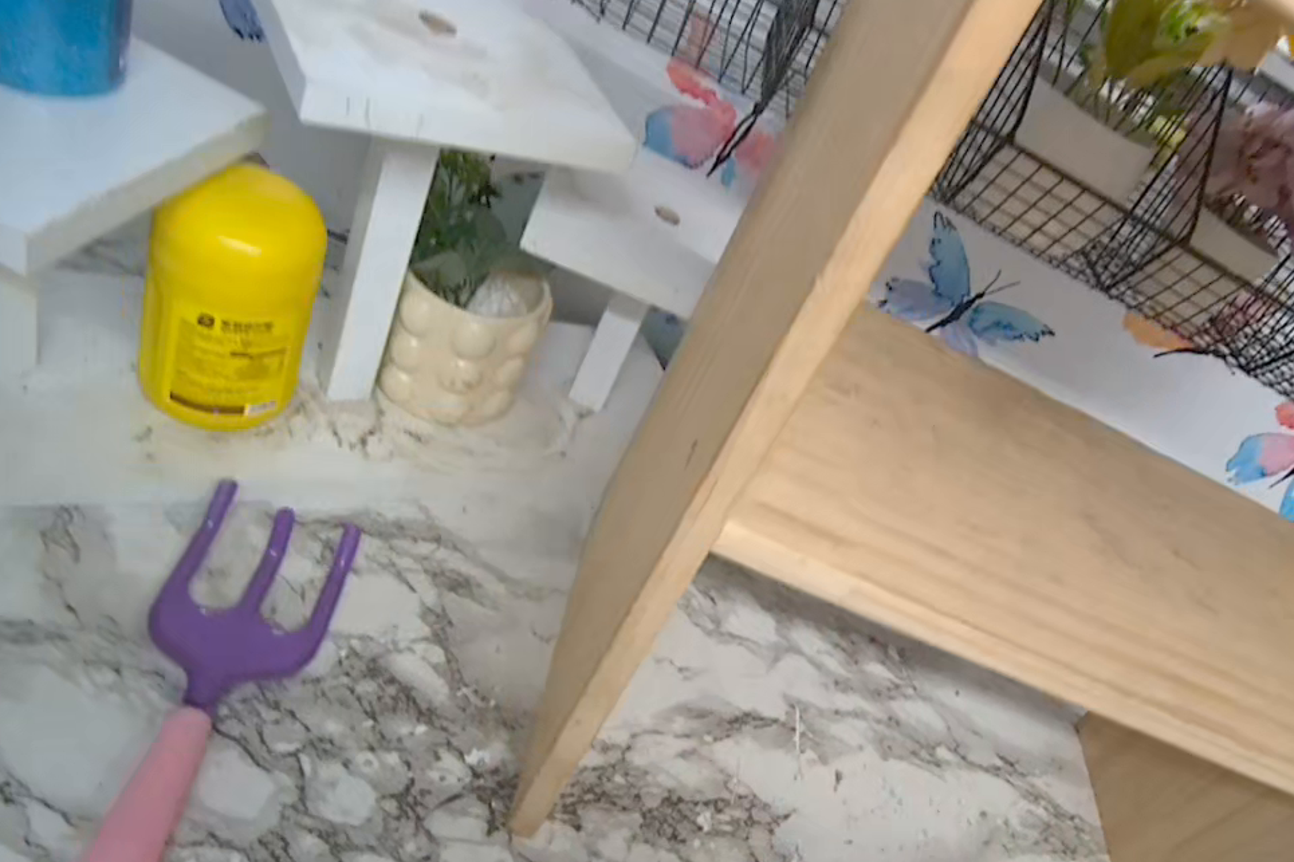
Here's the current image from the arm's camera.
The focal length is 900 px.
Query: I need the actual distance from the yellow bottle at column 240, row 235 to the purple garden fork at column 221, row 648, not the on-screen one. Use mm.
Result: 176
Query: Can u tell how long the yellow bottle at column 240, row 235 is
Use mm.
Result: 128
Query: What depth does the camera see the yellow bottle at column 240, row 235 at? Use mm.
Result: 415
